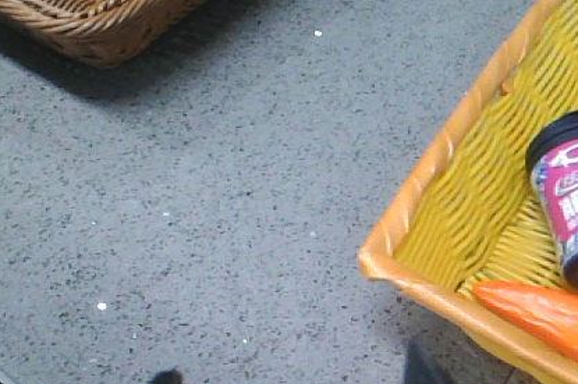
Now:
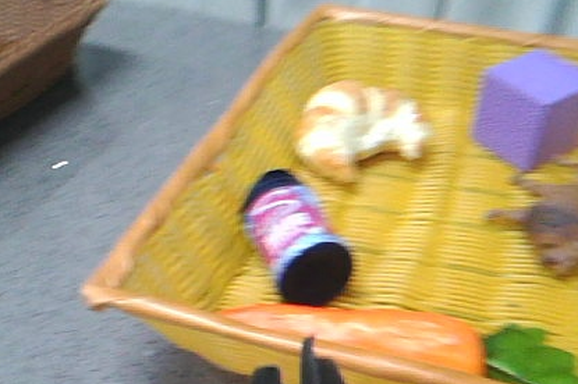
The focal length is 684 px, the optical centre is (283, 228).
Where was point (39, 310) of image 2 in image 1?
[291, 220]
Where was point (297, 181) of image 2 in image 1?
out of view
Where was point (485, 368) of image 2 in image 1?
out of view
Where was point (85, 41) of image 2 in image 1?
out of view
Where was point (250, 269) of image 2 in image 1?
[528, 219]
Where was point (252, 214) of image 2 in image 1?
[547, 164]
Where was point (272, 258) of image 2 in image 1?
[568, 230]
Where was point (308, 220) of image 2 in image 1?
out of view
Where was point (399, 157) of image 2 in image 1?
out of view
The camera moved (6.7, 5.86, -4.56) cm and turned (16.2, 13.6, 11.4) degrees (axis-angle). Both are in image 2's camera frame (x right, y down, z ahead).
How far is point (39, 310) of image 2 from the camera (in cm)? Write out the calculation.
Match in image 1: (291, 220)
Lens distortion: small
Without the rotation = (291, 220) rotated by (-16.2, -13.6, -11.4) degrees = (141, 436)
Shift in y = 436 - 310 = 126 px
Pixels from centre = 436 - 228 = 208 px
Depth = (focal length · move down - pixels from centre · move ahead) / shift = (684 · 5.86 - 208 · (-4.56)) / 126 = (4008.24 - (-948.48)) / 126 = 4956.72 / 126 = 39.3 cm
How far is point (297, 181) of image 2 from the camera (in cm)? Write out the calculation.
Match in image 1: out of view, so can't triangulate
Depth by eye ≈ 41.5 cm
